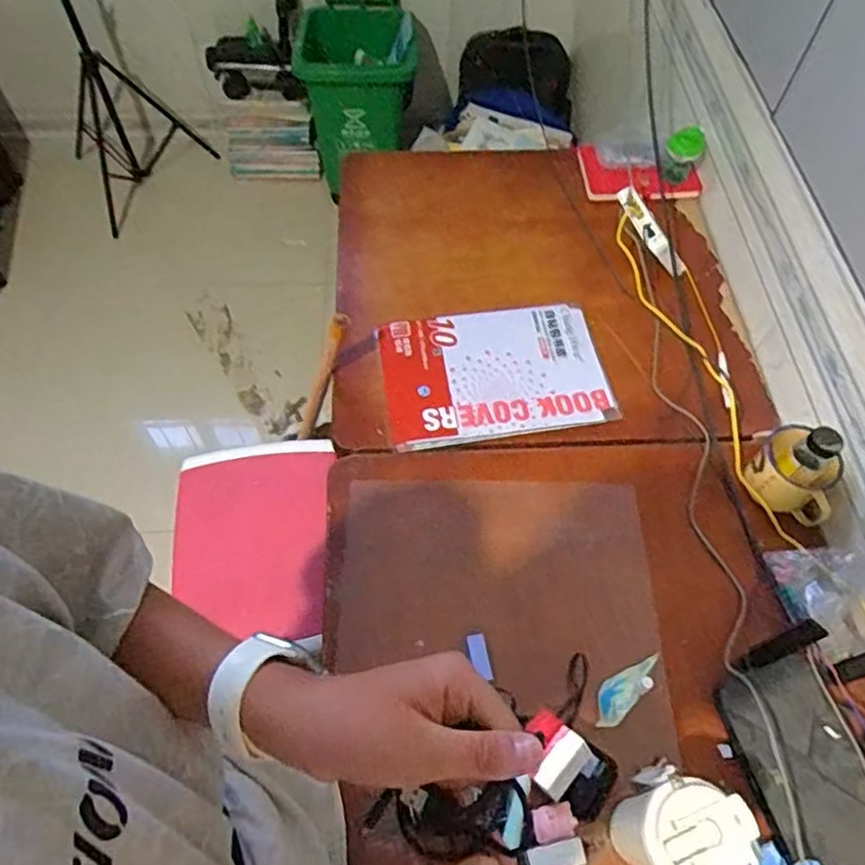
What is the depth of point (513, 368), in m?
1.014
